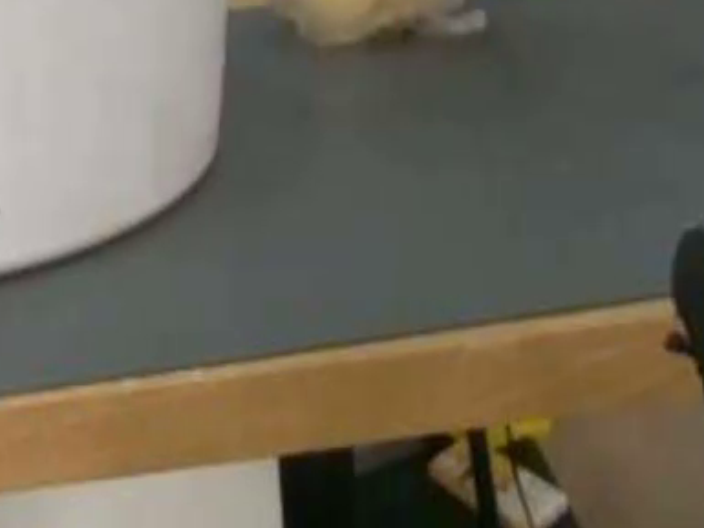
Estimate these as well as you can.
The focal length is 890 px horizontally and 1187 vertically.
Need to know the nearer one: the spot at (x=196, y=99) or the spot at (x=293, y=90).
The spot at (x=196, y=99).

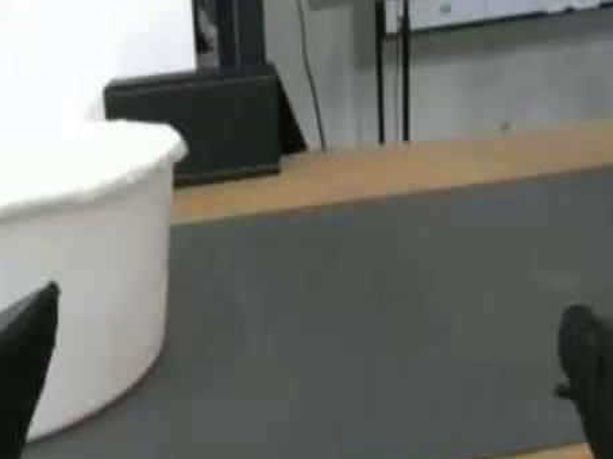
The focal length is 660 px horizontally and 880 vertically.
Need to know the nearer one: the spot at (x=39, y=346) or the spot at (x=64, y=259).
The spot at (x=39, y=346).

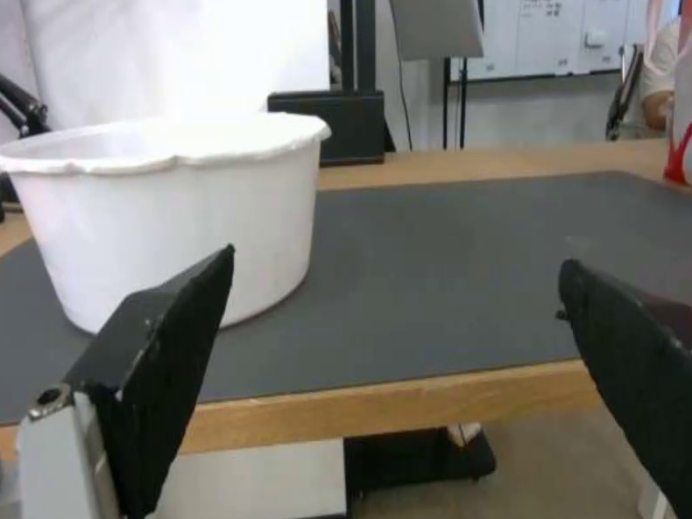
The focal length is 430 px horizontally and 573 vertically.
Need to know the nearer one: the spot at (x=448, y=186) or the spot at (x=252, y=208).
The spot at (x=252, y=208).

